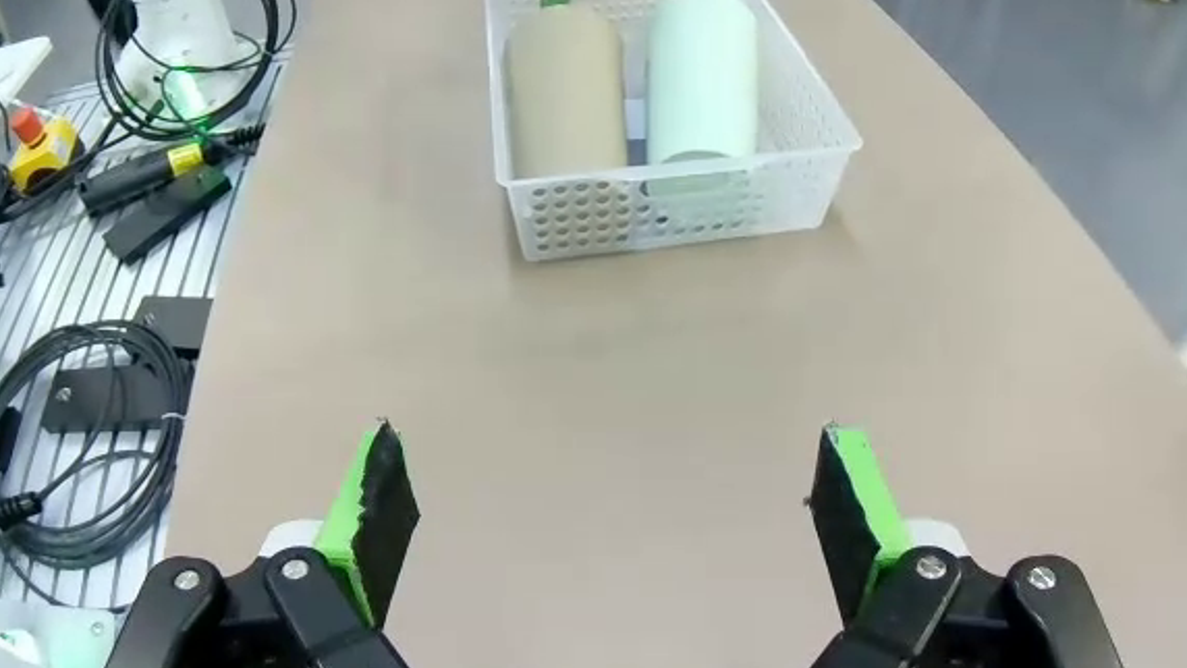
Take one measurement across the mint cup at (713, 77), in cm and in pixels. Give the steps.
True size ≈ 7.3 cm
Edges: (646, 77), (758, 77)
Size in the image = 758 - 646 = 112 px
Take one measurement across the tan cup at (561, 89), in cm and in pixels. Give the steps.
True size ≈ 7.3 cm
Edges: (508, 93), (621, 86)
Size in the image = sqrt((621 - 508)^2 + (93 - 86)^2) = 113 px
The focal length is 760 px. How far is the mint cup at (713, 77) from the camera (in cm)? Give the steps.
Depth = focal length * true size / size in the image = 760 * 7.3 / 112 = 49.5 cm
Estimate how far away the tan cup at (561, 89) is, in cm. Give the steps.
Depth = focal length * true size / size in the image = 760 * 7.3 / 113 = 49.1 cm
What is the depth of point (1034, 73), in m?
2.272
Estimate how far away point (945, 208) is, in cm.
49.0
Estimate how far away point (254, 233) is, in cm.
47.9
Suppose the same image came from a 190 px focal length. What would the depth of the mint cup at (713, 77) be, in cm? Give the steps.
Depth = focal length * true size / size in the image = 190 * 7.3 / 112 = 12.4 cm
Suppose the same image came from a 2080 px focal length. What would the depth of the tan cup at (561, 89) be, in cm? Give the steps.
Depth = focal length * true size / size in the image = 2080 * 7.3 / 113 = 134.4 cm
